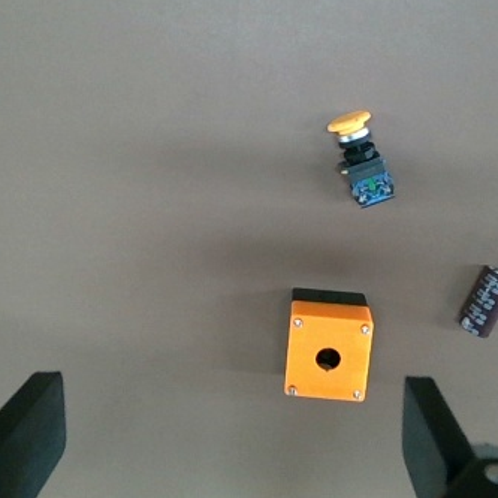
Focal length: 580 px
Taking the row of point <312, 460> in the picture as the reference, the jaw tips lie above it.
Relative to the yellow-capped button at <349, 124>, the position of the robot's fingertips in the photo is lower.
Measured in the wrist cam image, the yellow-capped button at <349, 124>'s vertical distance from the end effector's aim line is 6.8 cm up.
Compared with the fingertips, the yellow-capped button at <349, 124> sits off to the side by 7.6 cm to the right.
